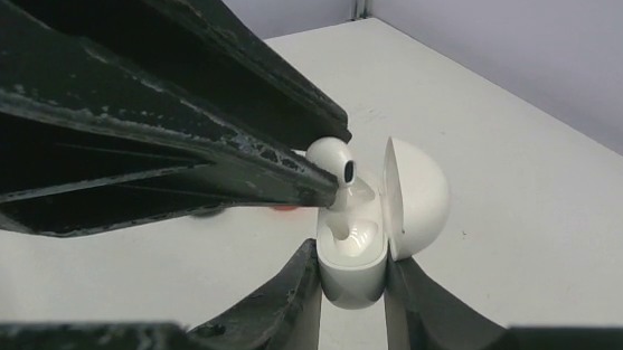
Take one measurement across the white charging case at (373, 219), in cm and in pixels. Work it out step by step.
Actual size ≈ 3.8 cm
Opposite edges: (316, 226), (448, 211)
Apparent size = sqrt((448 - 316)^2 + (226 - 211)^2) = 133 px
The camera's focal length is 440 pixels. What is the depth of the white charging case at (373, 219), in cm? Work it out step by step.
Depth = focal length * actual size / apparent size = 440 * 3.8 / 133 = 12.6 cm
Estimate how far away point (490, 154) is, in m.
0.538
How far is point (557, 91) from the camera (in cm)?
63.2
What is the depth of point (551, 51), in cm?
61.7
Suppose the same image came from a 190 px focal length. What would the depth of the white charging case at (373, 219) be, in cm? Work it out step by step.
Depth = focal length * actual size / apparent size = 190 * 3.8 / 133 = 5.4 cm
